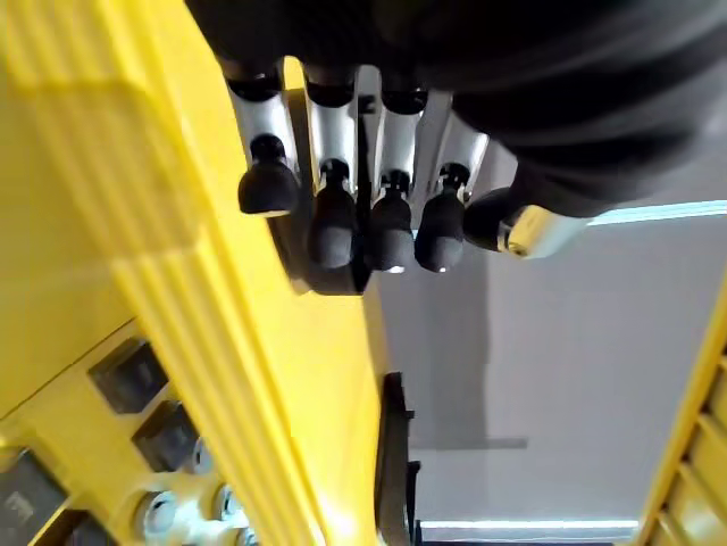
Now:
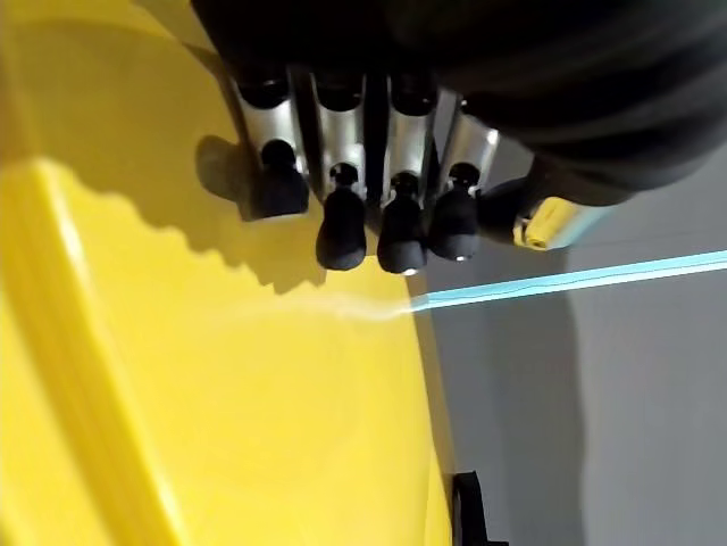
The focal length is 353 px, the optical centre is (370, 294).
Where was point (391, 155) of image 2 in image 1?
moved
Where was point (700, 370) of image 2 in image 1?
[560, 311]
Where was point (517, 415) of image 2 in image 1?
[431, 343]
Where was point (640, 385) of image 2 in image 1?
[519, 321]
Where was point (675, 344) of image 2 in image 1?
[546, 293]
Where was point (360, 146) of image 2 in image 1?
moved
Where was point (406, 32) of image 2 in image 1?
on the gripper
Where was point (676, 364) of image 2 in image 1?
[545, 307]
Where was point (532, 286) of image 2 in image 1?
hidden
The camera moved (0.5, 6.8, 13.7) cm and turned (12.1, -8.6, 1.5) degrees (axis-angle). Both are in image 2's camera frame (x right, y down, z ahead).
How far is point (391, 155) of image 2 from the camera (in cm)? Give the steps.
Match in image 1: it moved, so can't triangulate
Estimated depth ≈ 9.5 cm
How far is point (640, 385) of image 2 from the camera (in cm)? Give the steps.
Match in image 1: (519, 321)
Lens distortion: small
Without the rotation = (519, 321) rotated by (-12.1, 8.6, -1.5) degrees = (596, 399)
Shift in x = 596 − 640 = -44 px
Pixels from centre = 596 − 370 = 226 px
Depth = (focal length × move right − pixels from centre × move ahead) / shift = (353 × 0.5 − 226 × 13.7) / (-44) = (176.5 − 3096.2) / (-44) = -2919.7 / (-44) = 66.4 cm
